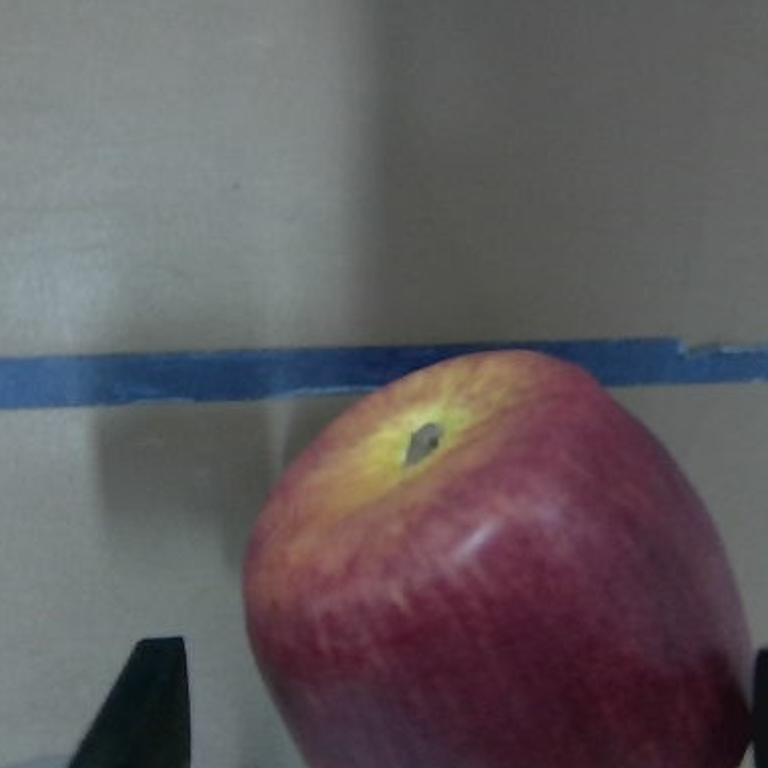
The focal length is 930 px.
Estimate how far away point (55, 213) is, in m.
0.168
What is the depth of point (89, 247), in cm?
17.0
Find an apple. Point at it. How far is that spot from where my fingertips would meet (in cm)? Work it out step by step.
Where the fingertips would meet: at (464, 654), depth ~ 16.0 cm
Apple: at (496, 612), depth ~ 12.7 cm
Ahead = object depth - fingertip depth = 12.7 - 16.0 = -3.3 cm
Right of the fingertips ~ 0.2 cm
Down from the fingertips ~ -1.7 cm
Straight-line distance = sqrt(ahead**2 + right**2 + down**2) = sqrt((-3.3)**2 + 0.2**2 + (-1.7)**2) = 3.7 cm
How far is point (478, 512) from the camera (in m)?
0.132
